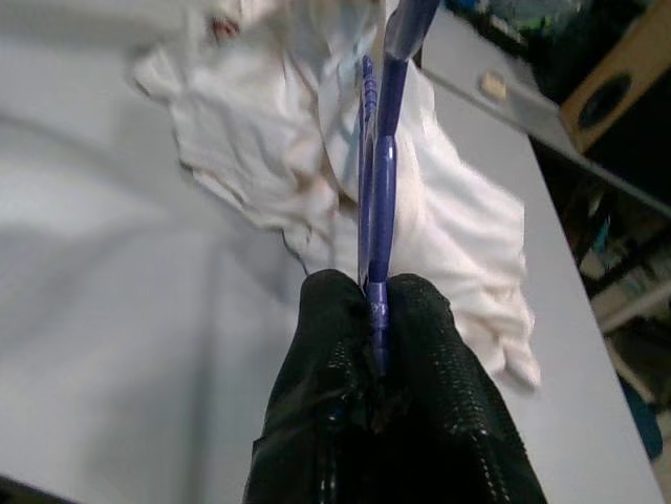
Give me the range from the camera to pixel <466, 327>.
27.0 centimeters
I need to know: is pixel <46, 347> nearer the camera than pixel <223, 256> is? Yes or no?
yes
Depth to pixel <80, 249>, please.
22.2 centimeters
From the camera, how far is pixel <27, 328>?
18.7 centimeters
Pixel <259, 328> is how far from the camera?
23.9 centimeters
